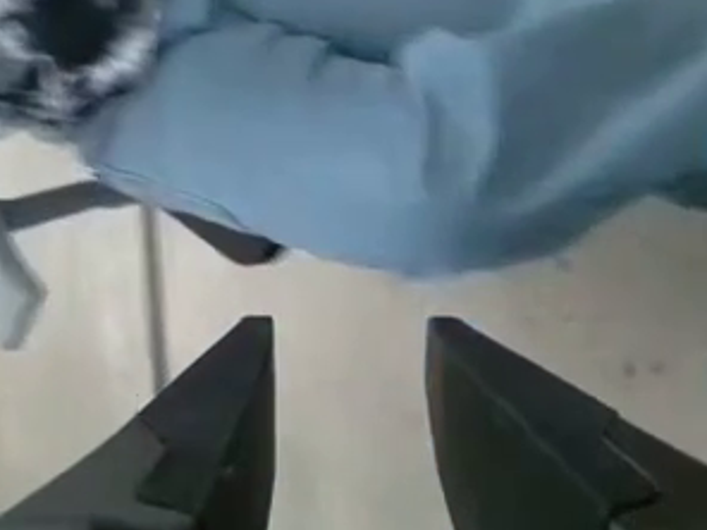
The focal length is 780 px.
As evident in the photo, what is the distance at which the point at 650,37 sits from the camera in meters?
0.413

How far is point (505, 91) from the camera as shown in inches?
15.03

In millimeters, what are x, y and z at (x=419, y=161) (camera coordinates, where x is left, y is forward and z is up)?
(-32, 384, 52)

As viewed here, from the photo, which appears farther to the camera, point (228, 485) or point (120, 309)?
point (120, 309)

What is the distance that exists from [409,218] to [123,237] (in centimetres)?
161.1

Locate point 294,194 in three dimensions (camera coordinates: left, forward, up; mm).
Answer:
(32, 417, 38)

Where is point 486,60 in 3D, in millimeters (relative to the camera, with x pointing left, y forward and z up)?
(-65, 384, 101)

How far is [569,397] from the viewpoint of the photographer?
81 mm

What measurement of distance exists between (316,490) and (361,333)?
1.152 ft

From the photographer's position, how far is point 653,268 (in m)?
0.941

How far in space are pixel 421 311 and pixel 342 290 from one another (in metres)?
0.180

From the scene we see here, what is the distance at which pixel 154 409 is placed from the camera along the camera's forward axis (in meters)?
0.073

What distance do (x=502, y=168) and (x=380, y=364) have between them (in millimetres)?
953

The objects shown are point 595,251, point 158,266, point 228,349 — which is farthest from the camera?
point 158,266

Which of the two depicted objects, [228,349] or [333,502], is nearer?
[228,349]

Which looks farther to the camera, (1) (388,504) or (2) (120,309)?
(2) (120,309)

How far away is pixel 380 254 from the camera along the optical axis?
419mm

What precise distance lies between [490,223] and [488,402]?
32.6 cm

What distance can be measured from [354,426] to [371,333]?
0.186m

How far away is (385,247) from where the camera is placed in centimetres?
41.3

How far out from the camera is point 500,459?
0.081 metres

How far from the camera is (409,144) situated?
15.17 inches

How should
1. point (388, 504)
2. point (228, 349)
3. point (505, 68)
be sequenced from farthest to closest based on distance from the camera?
point (388, 504) > point (505, 68) > point (228, 349)
